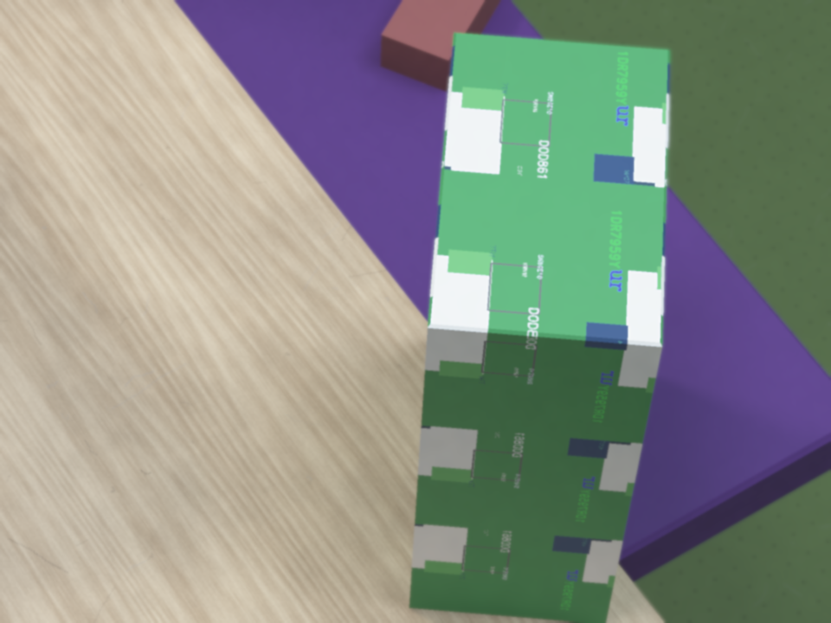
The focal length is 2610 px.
farther item, the box @ (x=540, y=324) vs the point at (x=438, y=80): The point at (x=438, y=80).
the box @ (x=540, y=324) distance from the point at (x=680, y=1): 54.2 inches.
3D distance between the point at (x=438, y=80) and the point at (x=410, y=62): 0.5 inches.
